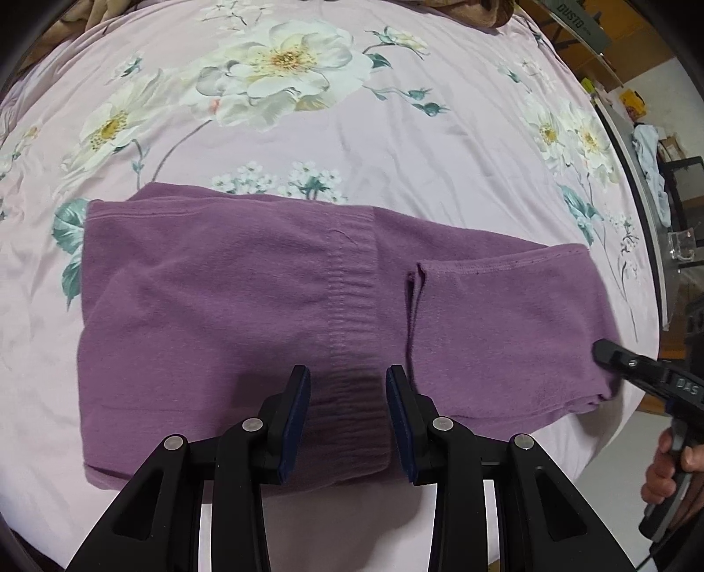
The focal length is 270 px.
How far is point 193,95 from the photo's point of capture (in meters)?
0.18

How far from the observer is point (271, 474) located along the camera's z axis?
6.4 cm

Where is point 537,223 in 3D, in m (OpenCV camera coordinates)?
(0.205, -0.088, 0.241)

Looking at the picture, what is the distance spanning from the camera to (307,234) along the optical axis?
0.15 meters

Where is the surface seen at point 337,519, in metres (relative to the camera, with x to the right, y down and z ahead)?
(-0.009, 0.147, 0.142)

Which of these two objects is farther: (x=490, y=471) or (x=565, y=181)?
(x=565, y=181)

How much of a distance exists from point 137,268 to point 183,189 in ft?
0.22

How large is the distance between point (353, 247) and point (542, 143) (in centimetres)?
36.4

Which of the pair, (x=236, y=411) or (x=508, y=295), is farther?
(x=508, y=295)

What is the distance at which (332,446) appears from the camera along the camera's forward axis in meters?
0.13

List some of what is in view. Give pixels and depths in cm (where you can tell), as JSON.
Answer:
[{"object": "floral pink bedsheet", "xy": [396, 146], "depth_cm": 21.5}, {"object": "purple fleece garment", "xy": [246, 309], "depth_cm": 14.2}, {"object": "shelf", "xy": [666, 297]}]

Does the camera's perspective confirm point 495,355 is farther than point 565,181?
No

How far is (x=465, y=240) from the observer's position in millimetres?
183

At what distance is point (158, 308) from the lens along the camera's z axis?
0.14 m

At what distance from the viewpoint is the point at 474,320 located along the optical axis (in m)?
0.17

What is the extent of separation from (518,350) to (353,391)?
0.12m

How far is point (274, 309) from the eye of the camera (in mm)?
145

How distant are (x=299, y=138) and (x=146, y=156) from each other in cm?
14.7
